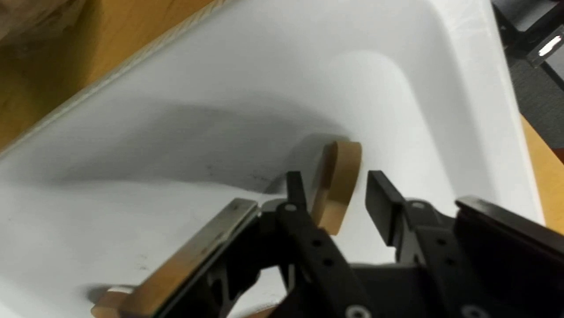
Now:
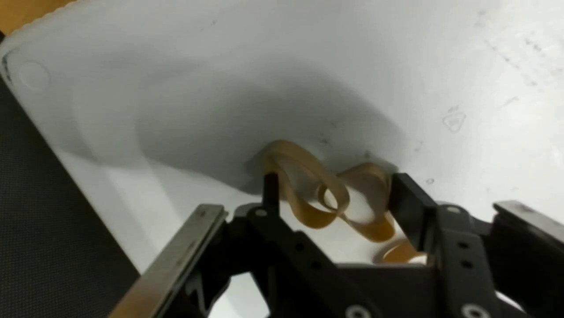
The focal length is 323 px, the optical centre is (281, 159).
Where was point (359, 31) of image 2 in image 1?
[125, 194]
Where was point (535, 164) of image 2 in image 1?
hidden
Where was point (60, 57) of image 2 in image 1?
out of view
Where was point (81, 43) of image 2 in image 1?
out of view
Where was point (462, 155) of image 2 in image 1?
hidden
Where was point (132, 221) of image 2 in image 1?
out of view
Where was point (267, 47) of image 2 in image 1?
[61, 218]
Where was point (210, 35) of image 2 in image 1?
[12, 220]
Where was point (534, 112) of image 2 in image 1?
hidden
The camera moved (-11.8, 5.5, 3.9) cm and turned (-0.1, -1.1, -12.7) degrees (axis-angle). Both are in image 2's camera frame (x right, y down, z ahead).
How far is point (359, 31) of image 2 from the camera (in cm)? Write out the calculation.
Same point in image 1: (125, 194)
Lens distortion: small
Corrected for the turn = (125, 194) rotated by (0.1, 1.1, 12.7) degrees = (129, 159)
Disparity in x = 129 - 359 = -230 px
Pixels from centre = 129 - 281 = -152 px
Depth = (focal length * move right - pixels from centre * move ahead) / disparity = (323 * (-11.8) - (-152) * 3.9) / (-230) = (-3811.4 - (-592.8)) / (-230) = -3218.6 / (-230) = 14.0 cm
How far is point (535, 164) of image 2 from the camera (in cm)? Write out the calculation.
Same point in image 1: hidden, so can't triangulate
Depth ≈ 16.3 cm
